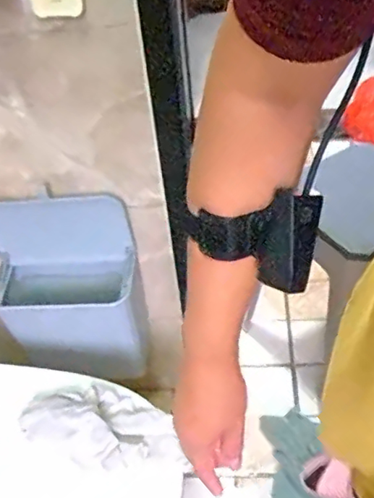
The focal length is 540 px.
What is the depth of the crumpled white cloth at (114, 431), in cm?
80.3
